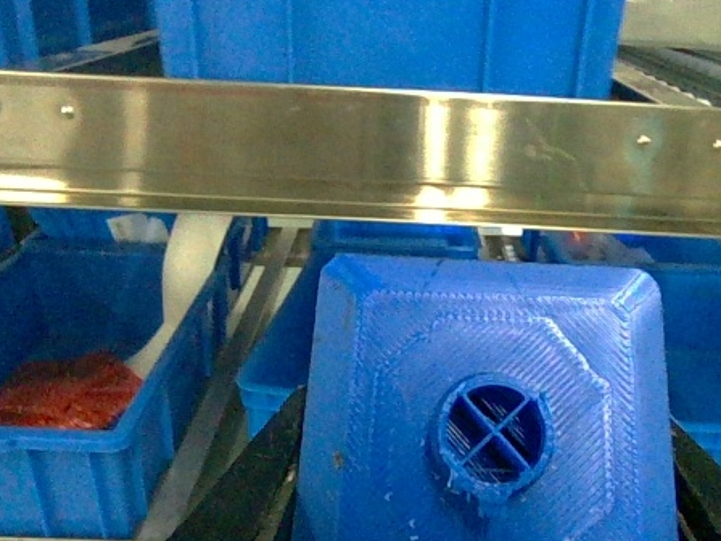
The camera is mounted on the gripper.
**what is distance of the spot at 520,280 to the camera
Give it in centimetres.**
7.5 centimetres.

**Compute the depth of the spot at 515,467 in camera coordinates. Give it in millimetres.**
69 millimetres.

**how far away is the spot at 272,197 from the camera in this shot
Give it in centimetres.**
49.2 centimetres.

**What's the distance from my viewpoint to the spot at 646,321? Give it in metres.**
0.074 metres.

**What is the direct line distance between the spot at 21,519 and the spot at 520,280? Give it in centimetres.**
85.0 centimetres.

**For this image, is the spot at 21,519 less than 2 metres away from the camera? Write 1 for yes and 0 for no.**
1

